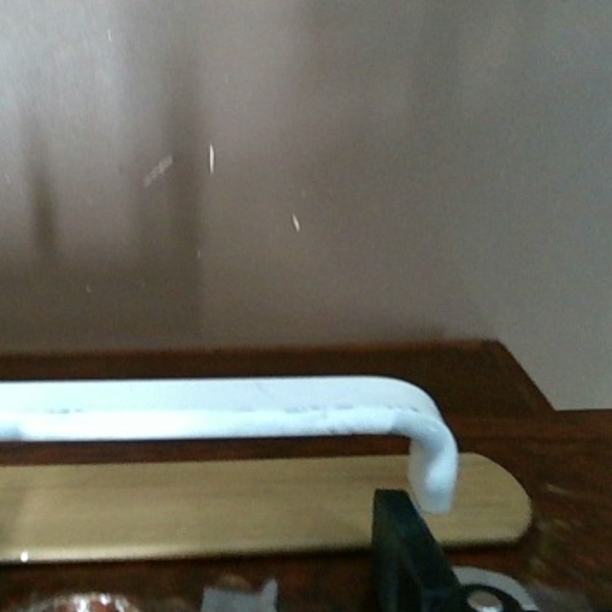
[request] How far is the handle at (78,409) from where the fingertips are? Report lengths in cm. Just the number.
[reply] 3.8
